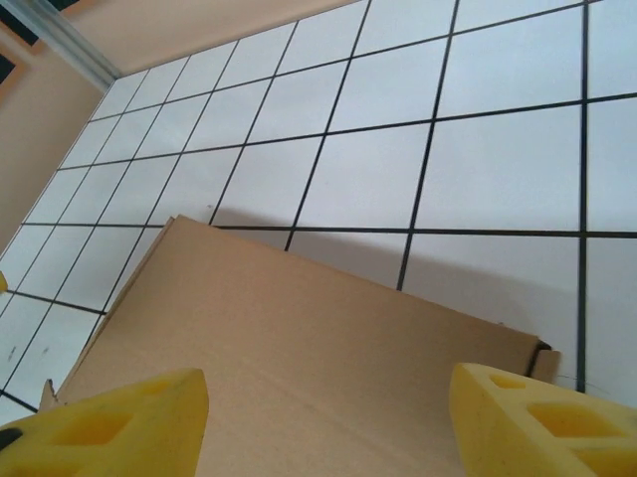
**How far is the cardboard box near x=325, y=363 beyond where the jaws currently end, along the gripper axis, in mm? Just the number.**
85

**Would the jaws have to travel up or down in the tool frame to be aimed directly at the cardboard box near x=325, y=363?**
down

